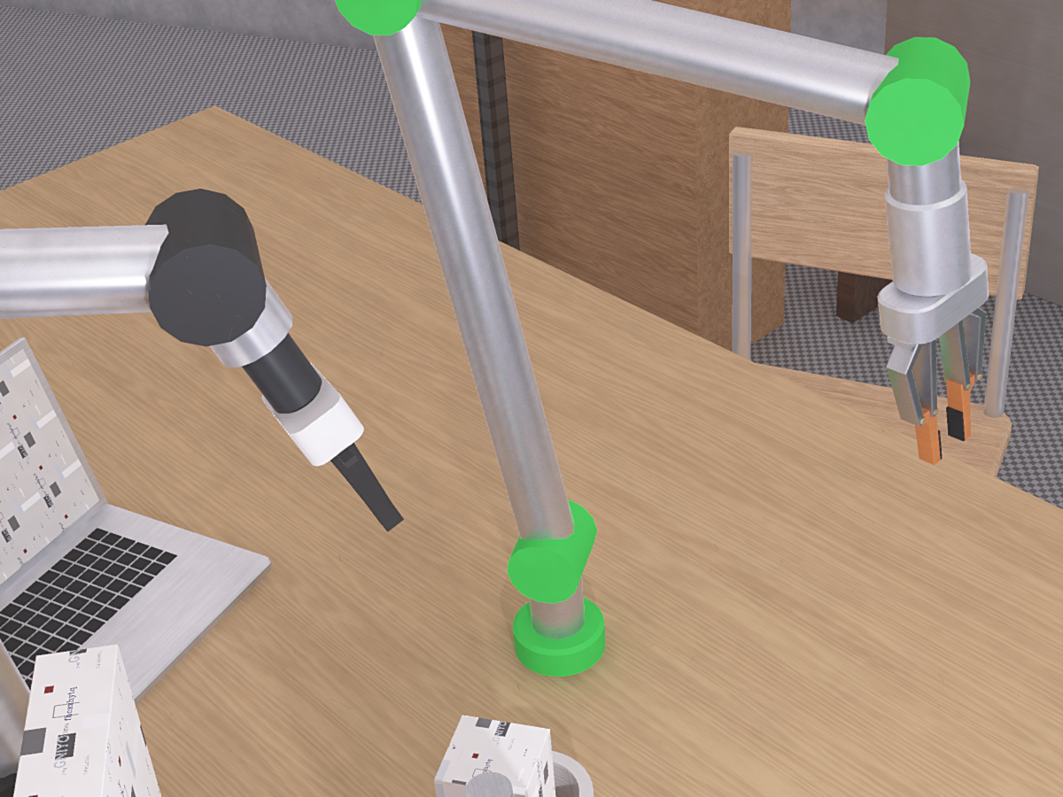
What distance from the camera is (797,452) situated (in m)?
1.823

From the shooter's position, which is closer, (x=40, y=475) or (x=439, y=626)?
(x=439, y=626)

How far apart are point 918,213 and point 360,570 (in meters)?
0.757

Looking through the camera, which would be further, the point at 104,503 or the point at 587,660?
the point at 104,503

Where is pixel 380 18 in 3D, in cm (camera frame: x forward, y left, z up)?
(121.9, 11.2, 28.2)

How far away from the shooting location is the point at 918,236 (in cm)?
120.3

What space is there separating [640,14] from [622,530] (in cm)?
69.0

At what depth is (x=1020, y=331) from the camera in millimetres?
3370

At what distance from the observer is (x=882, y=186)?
7.367ft

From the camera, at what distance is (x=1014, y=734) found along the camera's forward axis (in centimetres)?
146.1

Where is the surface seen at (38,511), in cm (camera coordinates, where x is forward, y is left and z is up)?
(173.6, 52.0, -11.9)

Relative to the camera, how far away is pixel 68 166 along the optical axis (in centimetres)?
255.7

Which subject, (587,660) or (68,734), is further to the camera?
(587,660)

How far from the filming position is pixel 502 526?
1751 millimetres

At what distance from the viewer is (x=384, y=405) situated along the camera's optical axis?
195.5 centimetres

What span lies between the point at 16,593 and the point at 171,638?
19.3 cm

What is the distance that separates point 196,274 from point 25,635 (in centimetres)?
66.5
